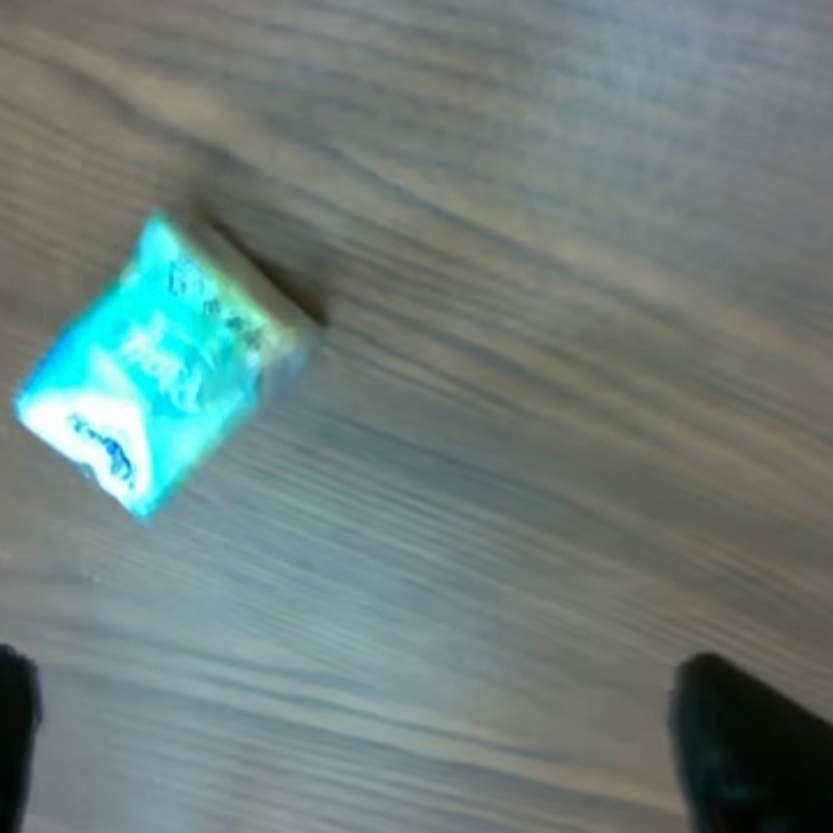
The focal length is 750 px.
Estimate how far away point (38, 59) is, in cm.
20.1
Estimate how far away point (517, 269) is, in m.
0.20
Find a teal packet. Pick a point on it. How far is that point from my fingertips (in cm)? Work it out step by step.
Where the fingertips would meet: pixel (369, 688), depth ≈ 9.5 cm
Teal packet: pixel (183, 348), depth ≈ 19.2 cm
Forward = object depth - fingertip depth = 19.2 - 9.5 = 9.7 cm
Right of the fingertips ≈ -4.7 cm
Down from the fingertips ≈ -5.1 cm
Straight-line distance = √(forward² + right² + down²) = √(9.7² + (-4.7)² + (-5.1)²) = 11.9 cm
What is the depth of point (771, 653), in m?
0.23
